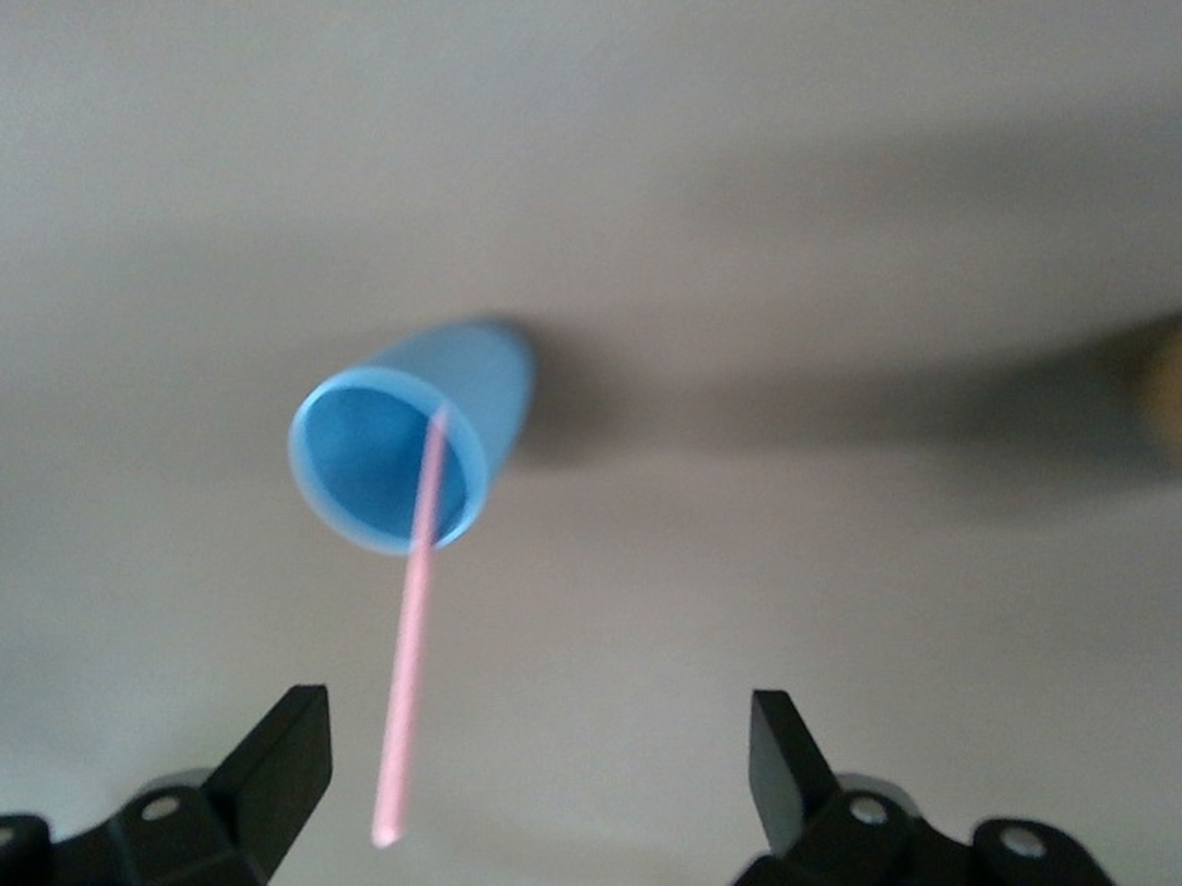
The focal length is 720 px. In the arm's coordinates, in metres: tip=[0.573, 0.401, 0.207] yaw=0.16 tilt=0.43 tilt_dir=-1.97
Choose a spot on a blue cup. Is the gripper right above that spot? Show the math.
Blue cup: at (409, 453)
Going straight down, the gripper lands at: (669, 379)
Error right in the image ≈ -0.100 m
Error up in the image ≈ -0.013 m
Image right, in the arm's axes = (cos(yaw), sin(yaw)) = (cos(0.16), sin(0.16)) = (0.987, 0.159)
Image up, in the arm's axes = (-sin(yaw), cos(yaw)) = (-0.159, 0.987)
Move = error right * image right + error up * image up = -0.100 * (0.987, 0.159) + (-0.013) * (-0.159, 0.987) = (-0.097, -0.029) m
New position = tip + move = (0.573, 0.401) + (-0.097, -0.029) = (0.476, 0.372) m
Distance to move = sqrt((-0.097)^2 + (-0.029)^2) = 0.101 m
Lined up (within 0.02 m)? 0.101 >= 0.02, so no
